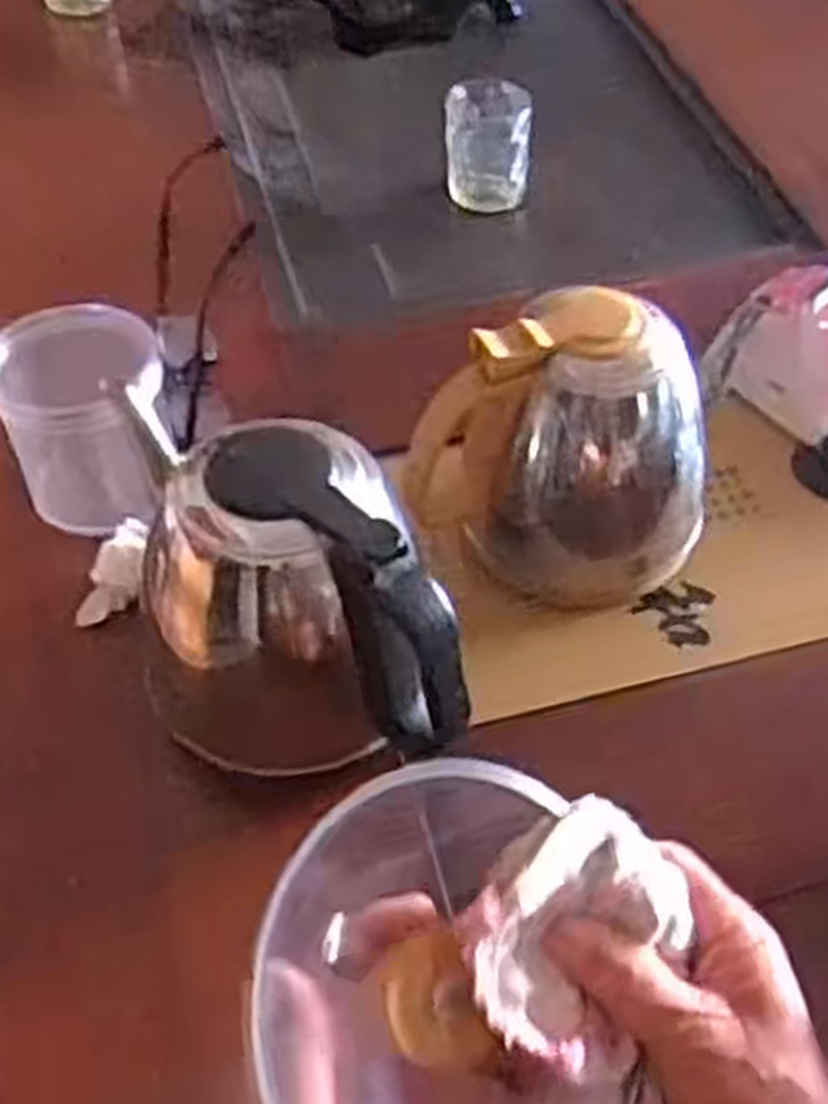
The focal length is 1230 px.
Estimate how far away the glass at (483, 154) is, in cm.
91.5
